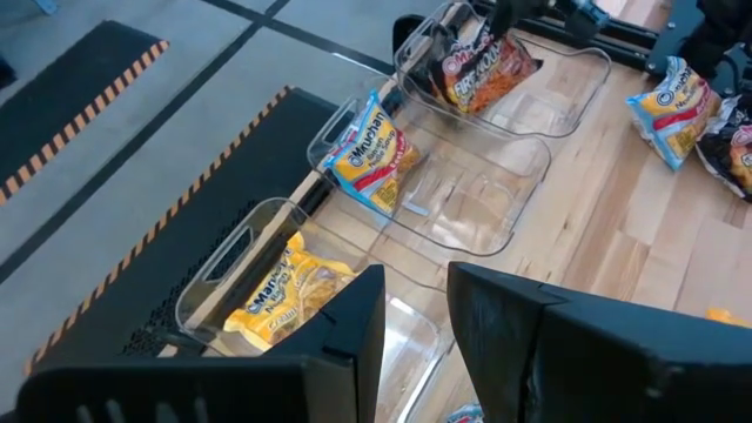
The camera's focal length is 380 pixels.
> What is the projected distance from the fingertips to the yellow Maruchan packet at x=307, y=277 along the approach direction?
11.6 inches
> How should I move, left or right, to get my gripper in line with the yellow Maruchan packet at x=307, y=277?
Left
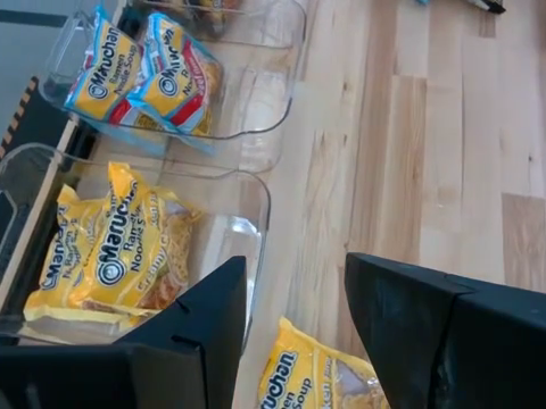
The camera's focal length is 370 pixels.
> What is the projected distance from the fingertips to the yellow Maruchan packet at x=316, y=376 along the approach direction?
6.2 inches
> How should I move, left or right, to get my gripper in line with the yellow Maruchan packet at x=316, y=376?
Right
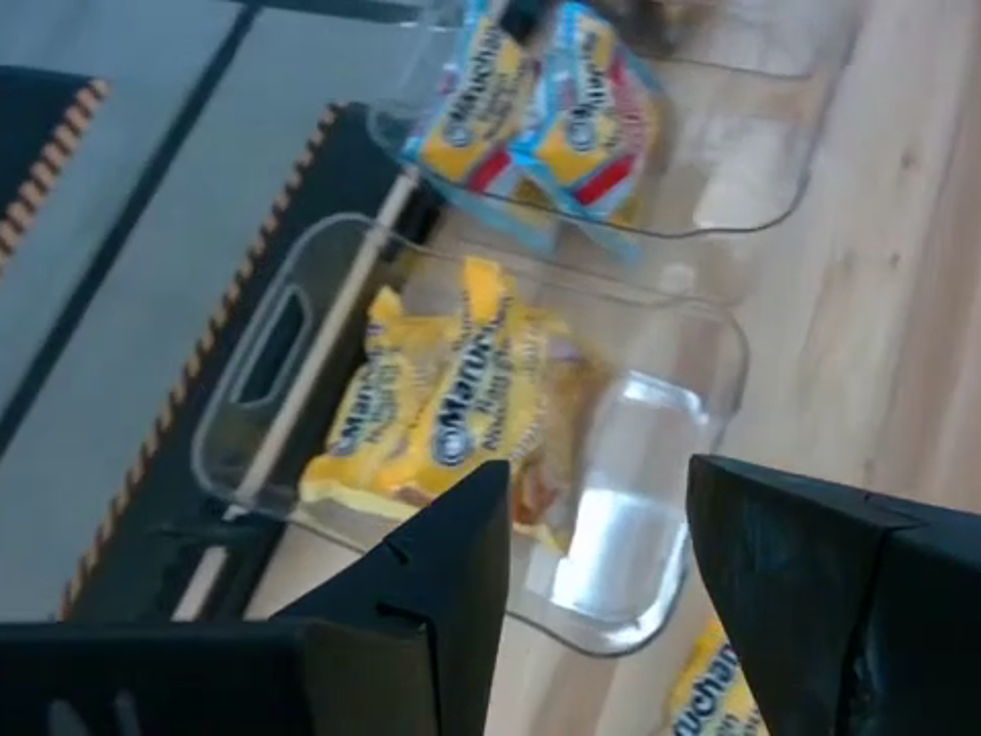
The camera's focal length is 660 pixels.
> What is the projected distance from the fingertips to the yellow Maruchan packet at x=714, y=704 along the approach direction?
5.9 inches
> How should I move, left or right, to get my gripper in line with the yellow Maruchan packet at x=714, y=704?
Right
